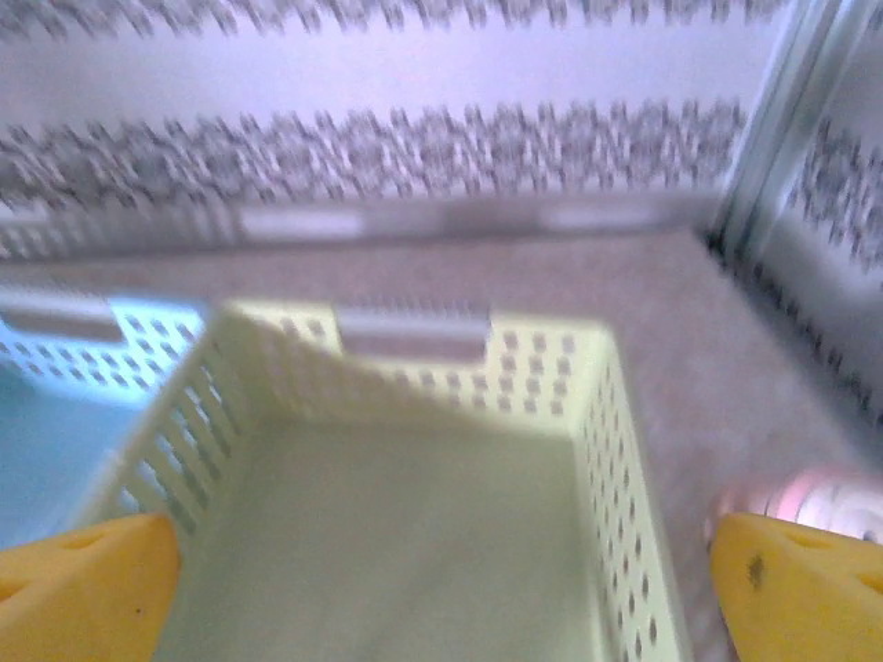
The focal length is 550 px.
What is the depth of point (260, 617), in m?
0.247
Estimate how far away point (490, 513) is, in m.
0.284
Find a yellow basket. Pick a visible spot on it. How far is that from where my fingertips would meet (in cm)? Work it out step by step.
Where the fingertips would meet: at (445, 541), depth ≈ 9.3 cm
Yellow basket: at (388, 509), depth ≈ 28.7 cm
Forward = object depth − fingertip depth = 28.7 − 9.3 = 19.4 cm
Right of the fingertips ≈ -2.9 cm
Down from the fingertips ≈ 5.6 cm
Distance = √(forward² + right² + down²) = √(19.4² + (-2.9)² + 5.6²) = 20.4 cm
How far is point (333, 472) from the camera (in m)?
0.304
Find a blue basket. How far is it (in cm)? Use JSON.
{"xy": [87, 359], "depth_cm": 33.2}
